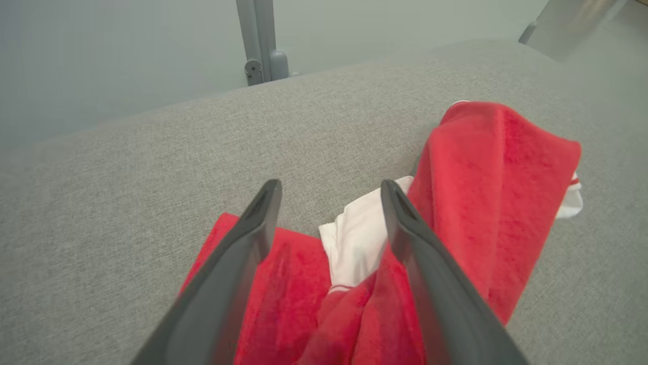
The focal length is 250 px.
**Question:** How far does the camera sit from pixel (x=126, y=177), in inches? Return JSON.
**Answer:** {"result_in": 6.9}

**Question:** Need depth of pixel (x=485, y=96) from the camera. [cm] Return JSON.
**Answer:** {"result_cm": 27.0}

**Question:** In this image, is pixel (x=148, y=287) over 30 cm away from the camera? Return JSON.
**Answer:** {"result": false}

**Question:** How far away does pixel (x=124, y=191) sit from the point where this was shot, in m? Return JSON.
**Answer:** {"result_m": 0.169}

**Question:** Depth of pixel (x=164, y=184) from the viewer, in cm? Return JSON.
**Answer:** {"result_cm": 17.3}

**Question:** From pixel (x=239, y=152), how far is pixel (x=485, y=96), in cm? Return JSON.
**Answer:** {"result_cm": 26.6}

